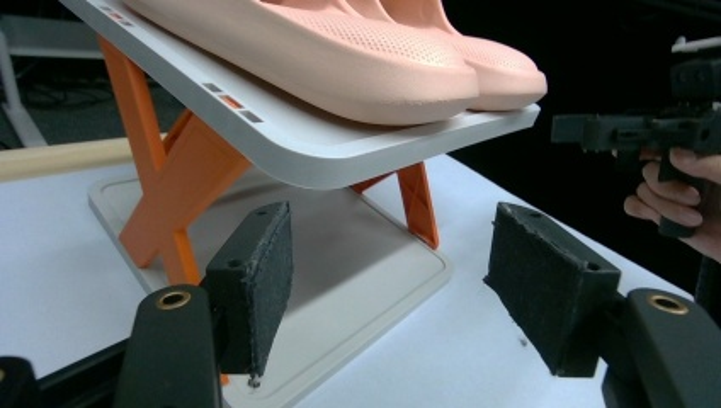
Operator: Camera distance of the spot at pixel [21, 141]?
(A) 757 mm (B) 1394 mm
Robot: (B) 1394 mm
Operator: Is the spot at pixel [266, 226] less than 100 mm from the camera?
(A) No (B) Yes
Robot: (B) Yes
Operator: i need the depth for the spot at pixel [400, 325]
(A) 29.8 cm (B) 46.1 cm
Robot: (A) 29.8 cm
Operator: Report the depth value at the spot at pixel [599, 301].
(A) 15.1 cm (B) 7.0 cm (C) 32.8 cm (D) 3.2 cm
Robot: (B) 7.0 cm
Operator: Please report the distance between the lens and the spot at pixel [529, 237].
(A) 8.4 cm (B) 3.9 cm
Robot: (A) 8.4 cm
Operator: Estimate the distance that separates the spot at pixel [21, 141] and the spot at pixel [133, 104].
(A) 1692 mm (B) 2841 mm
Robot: (A) 1692 mm
